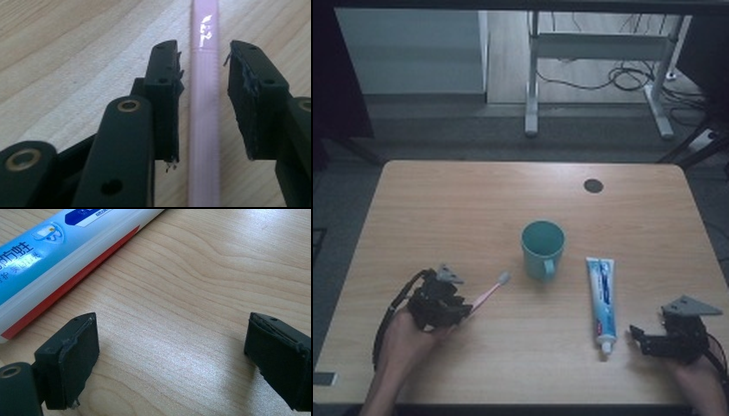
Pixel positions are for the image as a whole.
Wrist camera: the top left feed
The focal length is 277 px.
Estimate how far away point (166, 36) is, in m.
0.134
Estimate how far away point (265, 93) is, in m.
0.077
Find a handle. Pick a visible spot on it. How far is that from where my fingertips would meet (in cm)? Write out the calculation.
Where the fingertips would meet: at (211, 73), depth ≈ 11.2 cm
Handle: at (204, 43), depth ≈ 13.5 cm
Forward = object depth − fingertip depth = 13.5 − 11.2 = 2.3 cm
Right of the fingertips ≈ -0.1 cm
Down from the fingertips ≈ -1.4 cm
Total distance = √(forward² + right² + down²) = √(2.3² + (-0.1)² + (-1.4)²) = 2.7 cm
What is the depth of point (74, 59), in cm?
12.7
